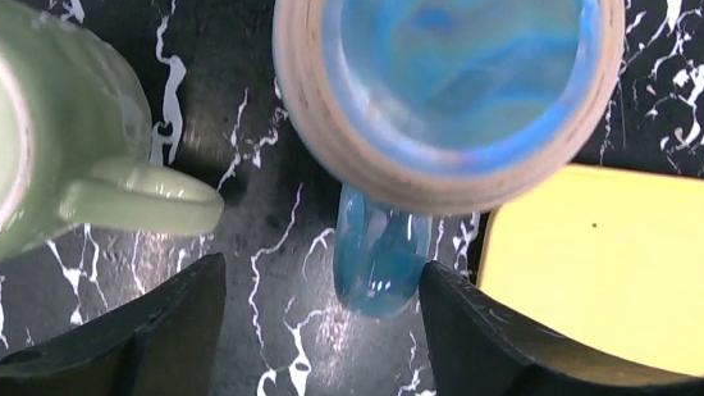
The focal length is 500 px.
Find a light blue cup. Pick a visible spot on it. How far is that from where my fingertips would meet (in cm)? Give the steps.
Where the fingertips would meet: at (324, 272), depth ≈ 14.9 cm
Light blue cup: at (449, 28), depth ≈ 11.1 cm
Forward = object depth - fingertip depth = 11.1 - 14.9 = -3.8 cm
Right of the fingertips ≈ 2.9 cm
Down from the fingertips ≈ -5.9 cm
Total distance = sqrt(forward^2 + right^2 + down^2) = sqrt((-3.8)^2 + 2.9^2 + (-5.9)^2) = 7.6 cm
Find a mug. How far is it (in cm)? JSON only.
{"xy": [35, 112], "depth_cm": 13.2}
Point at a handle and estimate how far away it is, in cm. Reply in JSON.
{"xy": [126, 195], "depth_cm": 15.9}
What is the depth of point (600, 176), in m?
0.232
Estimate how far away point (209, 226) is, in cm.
19.2
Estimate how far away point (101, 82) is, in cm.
16.9
